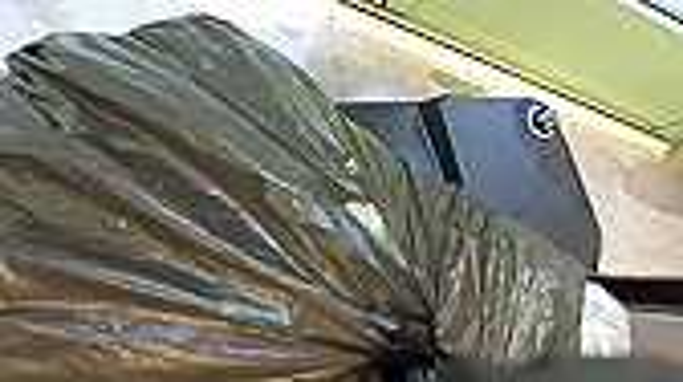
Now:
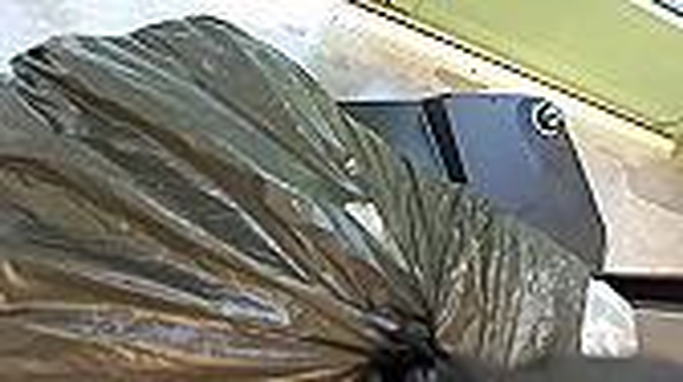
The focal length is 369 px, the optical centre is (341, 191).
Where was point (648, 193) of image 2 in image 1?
[643, 195]
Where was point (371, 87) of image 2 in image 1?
[368, 89]
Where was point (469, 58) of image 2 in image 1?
[469, 62]
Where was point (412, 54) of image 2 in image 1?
[411, 58]
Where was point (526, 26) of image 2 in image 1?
[523, 29]
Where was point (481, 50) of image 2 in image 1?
[481, 54]
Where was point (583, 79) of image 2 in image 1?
[581, 83]
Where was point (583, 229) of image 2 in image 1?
[579, 230]
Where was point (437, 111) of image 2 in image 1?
[432, 114]
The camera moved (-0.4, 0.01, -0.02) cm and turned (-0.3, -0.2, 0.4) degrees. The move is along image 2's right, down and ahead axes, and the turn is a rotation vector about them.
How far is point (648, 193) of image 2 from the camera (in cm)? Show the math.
Match in image 1: (643, 195)
Lens distortion: small
With the camera's turn undone = (643, 195) rotated by (0.3, 0.2, -0.4) degrees = (645, 191)
Shift in x = 645 − 648 = -3 px, too small to triangulate
Depth by eye ≈ 114.9 cm
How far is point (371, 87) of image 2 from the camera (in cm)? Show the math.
Match in image 1: (368, 89)
Lens distortion: small
With the camera's turn undone = (368, 89) rotated by (0.3, 0.2, -0.4) degrees = (369, 87)
Shift in x = 369 − 371 = -2 px, too small to triangulate
Depth by eye ≈ 84.8 cm
